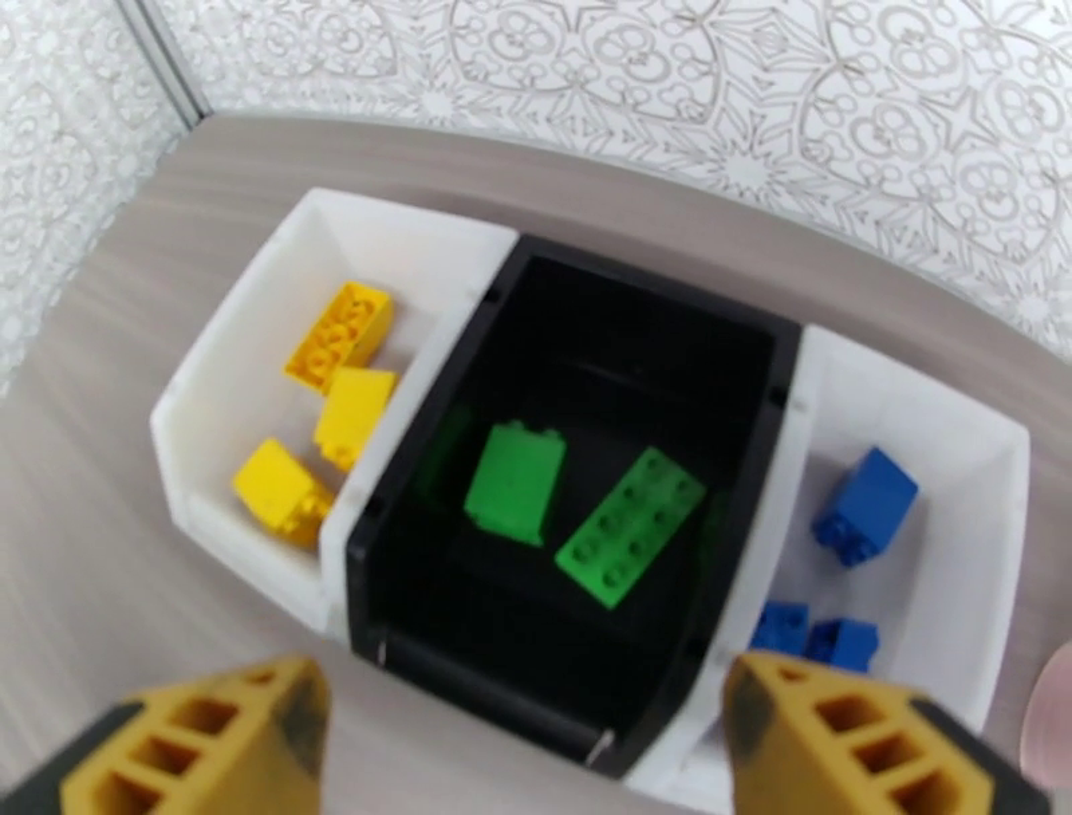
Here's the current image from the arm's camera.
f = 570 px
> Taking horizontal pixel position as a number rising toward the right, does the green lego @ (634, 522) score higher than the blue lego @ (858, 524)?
no
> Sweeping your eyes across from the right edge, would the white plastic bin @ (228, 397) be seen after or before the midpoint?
after
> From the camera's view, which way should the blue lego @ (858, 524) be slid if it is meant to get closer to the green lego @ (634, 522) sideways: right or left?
left
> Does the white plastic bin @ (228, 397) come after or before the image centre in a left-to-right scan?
before
